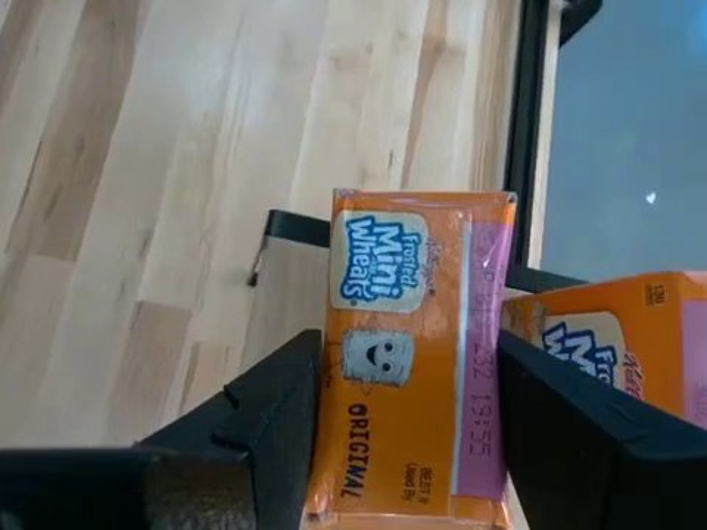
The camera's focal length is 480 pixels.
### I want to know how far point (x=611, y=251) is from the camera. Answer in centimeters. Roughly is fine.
roughly 152 cm

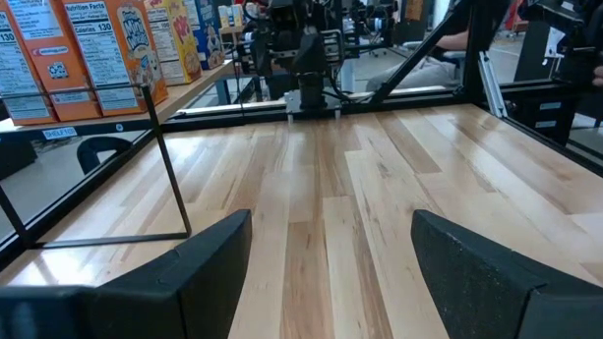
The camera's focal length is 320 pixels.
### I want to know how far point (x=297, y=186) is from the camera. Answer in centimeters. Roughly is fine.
roughly 47 cm

